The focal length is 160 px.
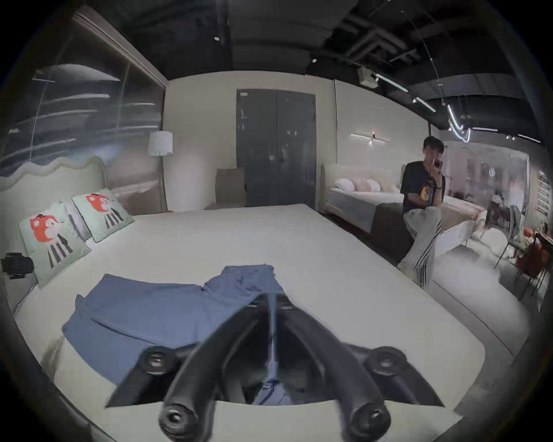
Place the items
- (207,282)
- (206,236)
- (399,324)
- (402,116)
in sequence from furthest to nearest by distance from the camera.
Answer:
(402,116)
(206,236)
(207,282)
(399,324)

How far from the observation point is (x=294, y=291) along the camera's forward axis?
15.79 inches

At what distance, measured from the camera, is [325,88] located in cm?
241.2

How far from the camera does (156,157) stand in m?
2.10

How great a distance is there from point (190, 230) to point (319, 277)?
709mm

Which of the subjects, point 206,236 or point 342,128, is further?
point 342,128

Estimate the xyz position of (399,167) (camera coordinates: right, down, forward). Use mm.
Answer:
(3060, -1344, 3179)

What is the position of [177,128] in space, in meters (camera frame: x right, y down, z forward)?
(-1.731, -1.630, 2.222)

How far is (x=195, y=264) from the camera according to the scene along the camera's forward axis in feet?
1.67

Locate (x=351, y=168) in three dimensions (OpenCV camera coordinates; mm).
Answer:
(1426, -1017, 2803)

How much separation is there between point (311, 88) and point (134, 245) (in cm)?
347.6

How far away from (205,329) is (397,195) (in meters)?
2.96

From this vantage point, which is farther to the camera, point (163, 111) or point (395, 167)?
point (395, 167)

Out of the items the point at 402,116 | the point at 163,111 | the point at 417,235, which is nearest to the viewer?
the point at 417,235

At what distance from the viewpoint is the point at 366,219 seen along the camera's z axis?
1.77 metres

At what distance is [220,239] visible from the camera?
2.338 ft

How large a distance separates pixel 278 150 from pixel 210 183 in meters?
1.32

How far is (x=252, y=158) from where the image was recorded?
8.703 ft

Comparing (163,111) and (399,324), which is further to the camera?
(163,111)

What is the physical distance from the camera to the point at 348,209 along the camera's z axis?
7.182ft

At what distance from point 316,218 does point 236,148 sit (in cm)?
216.4

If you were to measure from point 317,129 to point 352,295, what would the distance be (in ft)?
9.99

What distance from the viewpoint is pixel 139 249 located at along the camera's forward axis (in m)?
0.58
